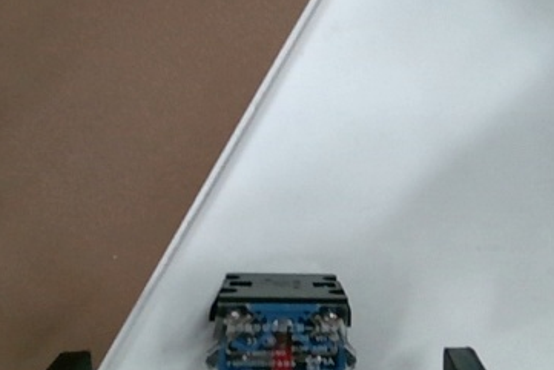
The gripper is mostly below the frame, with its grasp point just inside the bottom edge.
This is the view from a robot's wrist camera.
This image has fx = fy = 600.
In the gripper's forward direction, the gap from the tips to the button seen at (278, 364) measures 0.6 cm.
